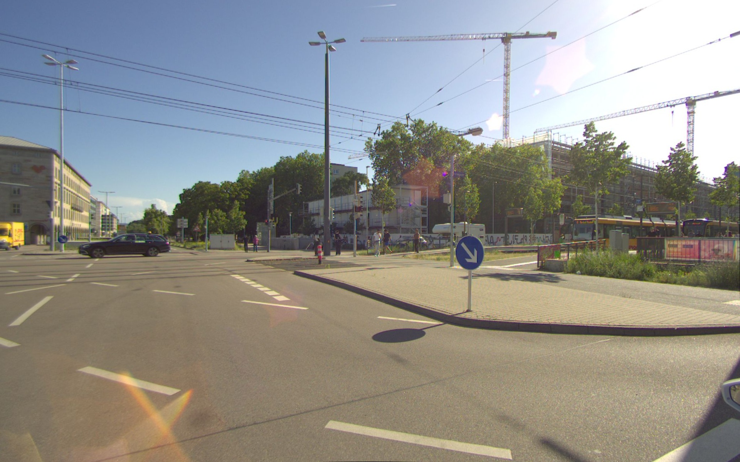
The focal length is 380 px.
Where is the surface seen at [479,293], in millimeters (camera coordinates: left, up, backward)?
(-2314, -1235, -8229)

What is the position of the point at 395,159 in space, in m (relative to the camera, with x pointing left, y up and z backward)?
(-3.82, 11.98, -64.08)

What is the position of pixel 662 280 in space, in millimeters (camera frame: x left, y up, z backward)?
(-9415, -1464, -12330)

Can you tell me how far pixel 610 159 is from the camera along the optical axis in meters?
16.4

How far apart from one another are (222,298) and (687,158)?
26.0 m

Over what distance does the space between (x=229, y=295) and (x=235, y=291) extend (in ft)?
1.43

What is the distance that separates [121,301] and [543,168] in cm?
7371

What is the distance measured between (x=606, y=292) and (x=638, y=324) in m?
2.82

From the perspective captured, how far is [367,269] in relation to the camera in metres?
12.0

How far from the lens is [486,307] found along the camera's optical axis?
6.84 meters

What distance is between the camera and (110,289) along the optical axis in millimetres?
8672

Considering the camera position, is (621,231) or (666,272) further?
(621,231)

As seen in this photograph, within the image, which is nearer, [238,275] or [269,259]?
[238,275]

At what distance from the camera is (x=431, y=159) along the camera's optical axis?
63.4m

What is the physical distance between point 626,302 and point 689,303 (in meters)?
1.59

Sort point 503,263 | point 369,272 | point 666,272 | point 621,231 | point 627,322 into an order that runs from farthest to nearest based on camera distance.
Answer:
point 621,231
point 503,263
point 666,272
point 369,272
point 627,322

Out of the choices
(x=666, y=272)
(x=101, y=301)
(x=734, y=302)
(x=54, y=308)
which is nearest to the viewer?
(x=54, y=308)

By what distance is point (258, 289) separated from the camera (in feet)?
29.2

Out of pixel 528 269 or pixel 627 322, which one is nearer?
pixel 627 322

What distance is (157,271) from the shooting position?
41.8 feet

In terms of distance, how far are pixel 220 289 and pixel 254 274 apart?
3.08 m

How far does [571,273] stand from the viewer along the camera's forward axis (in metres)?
13.4

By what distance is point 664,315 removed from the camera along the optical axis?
634 cm
